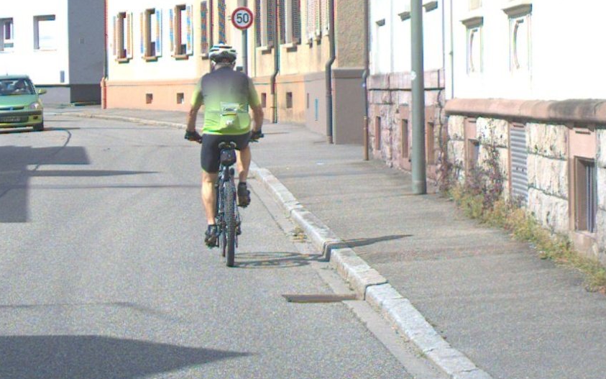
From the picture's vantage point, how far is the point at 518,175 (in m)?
21.8

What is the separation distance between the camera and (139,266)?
19.6 meters

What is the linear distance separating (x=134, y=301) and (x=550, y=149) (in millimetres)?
4675

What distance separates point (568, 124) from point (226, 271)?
288 centimetres

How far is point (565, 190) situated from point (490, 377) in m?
6.57

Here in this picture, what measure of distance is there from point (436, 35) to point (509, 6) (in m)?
7.51

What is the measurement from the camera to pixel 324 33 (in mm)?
57231

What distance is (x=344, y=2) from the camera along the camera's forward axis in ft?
166

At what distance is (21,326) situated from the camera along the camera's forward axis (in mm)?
14908

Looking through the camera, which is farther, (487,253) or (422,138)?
(422,138)

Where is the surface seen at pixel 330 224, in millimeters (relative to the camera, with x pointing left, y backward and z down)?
(-258, -23478, 326)

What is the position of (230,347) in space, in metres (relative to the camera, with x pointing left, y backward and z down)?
(0.41, -13.89, 0.88)

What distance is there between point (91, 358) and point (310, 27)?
46.2 metres

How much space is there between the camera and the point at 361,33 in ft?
149

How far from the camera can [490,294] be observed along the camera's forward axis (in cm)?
1592

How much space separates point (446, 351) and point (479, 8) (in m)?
12.2

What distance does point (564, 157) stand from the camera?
61.4 feet

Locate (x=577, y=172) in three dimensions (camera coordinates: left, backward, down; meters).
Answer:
(-1.99, -17.98, -0.12)

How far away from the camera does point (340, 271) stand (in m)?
19.3
